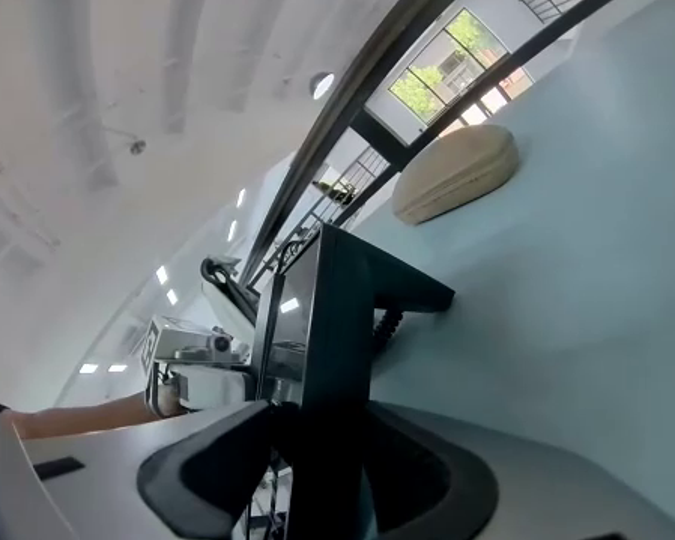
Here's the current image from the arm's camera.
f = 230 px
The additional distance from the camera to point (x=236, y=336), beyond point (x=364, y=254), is 102 cm.
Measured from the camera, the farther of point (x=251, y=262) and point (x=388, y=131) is point (x=251, y=262).
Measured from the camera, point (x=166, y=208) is 278 cm away.
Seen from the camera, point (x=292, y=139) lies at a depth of 459 cm.
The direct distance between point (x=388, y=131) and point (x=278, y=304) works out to 57 cm.
